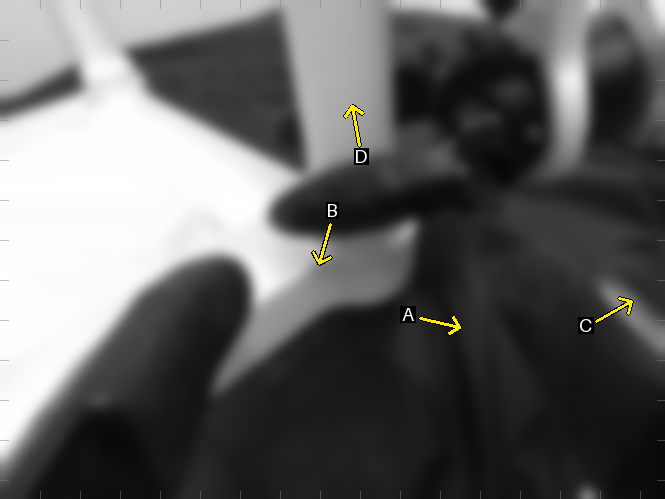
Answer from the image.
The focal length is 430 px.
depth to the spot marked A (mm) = 191
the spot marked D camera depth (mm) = 149
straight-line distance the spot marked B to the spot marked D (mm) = 70
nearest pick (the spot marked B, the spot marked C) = spot marked C
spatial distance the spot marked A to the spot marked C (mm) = 127
